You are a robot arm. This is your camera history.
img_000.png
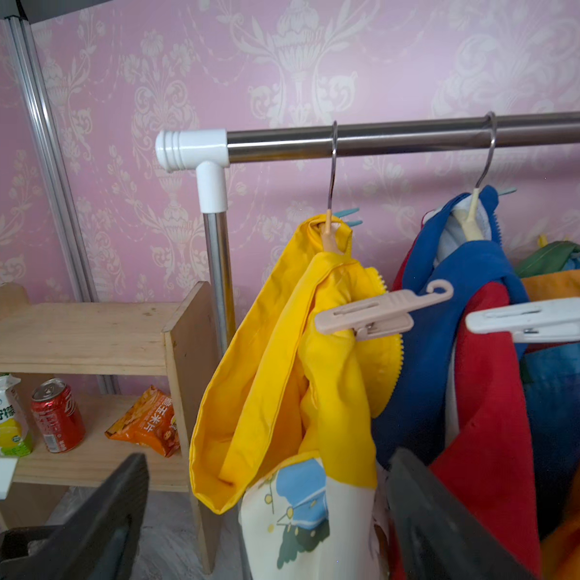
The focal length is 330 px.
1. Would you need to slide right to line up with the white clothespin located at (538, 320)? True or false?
True.
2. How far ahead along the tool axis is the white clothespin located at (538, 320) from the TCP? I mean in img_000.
About 0.101 meters.
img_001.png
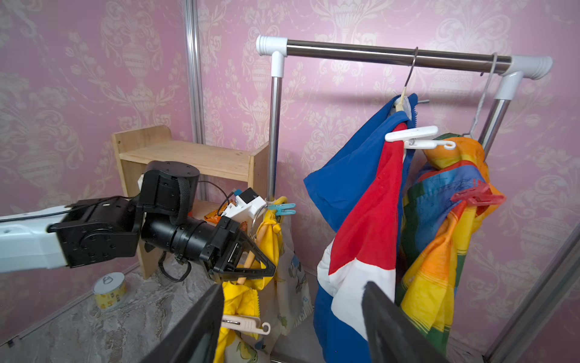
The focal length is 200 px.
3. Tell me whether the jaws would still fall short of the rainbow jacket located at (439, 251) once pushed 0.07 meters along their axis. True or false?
True.
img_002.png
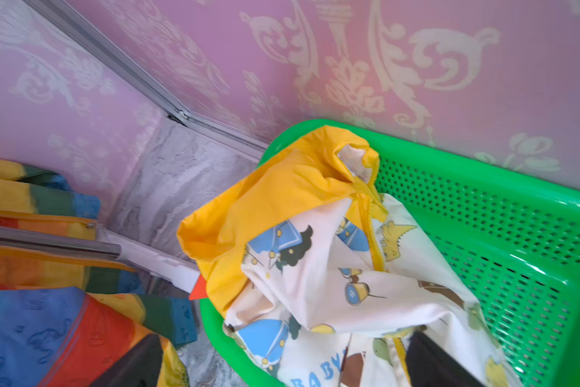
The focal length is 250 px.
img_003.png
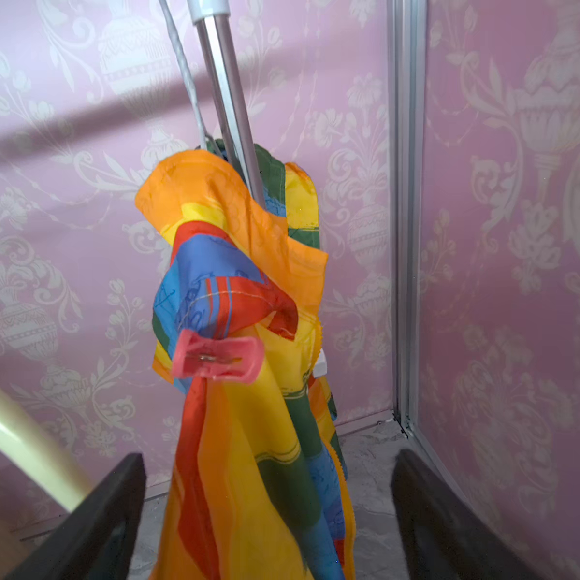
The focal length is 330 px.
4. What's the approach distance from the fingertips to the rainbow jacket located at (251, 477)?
The rainbow jacket located at (251, 477) is 0.026 meters ahead.
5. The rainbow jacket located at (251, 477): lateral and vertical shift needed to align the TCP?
0.006 meters to the left and 0.042 meters down in the gripper's own frame.
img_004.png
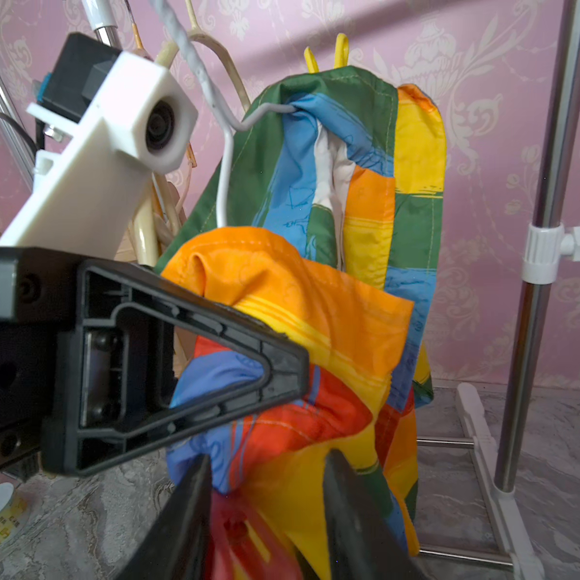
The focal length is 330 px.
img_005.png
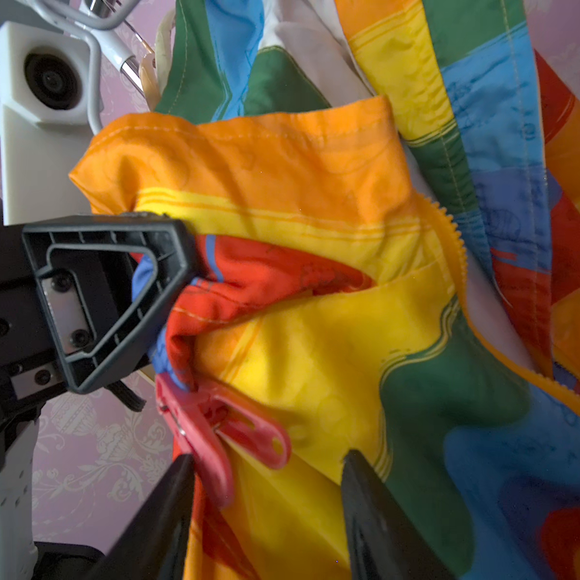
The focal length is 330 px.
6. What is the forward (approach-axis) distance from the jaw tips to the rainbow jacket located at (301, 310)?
Close to 0.024 meters.
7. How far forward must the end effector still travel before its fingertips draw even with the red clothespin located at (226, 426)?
0.007 meters in the pointing direction.
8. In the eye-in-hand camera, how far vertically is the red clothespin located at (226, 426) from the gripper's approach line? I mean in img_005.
It's 0.008 meters up.
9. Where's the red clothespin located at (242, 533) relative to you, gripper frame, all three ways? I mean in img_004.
Go 0.007 meters to the left, 0.017 meters down and 0.007 meters back.
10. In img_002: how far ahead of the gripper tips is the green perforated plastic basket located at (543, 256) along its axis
That'd be 0.136 meters.
